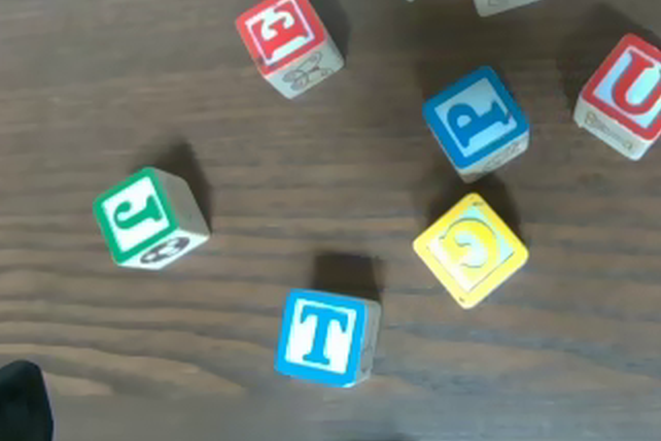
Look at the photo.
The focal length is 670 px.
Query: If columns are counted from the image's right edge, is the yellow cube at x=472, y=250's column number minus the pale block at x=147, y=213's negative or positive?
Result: Negative
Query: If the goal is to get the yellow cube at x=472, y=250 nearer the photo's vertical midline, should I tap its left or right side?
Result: Right
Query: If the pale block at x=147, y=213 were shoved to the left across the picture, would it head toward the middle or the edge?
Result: The edge
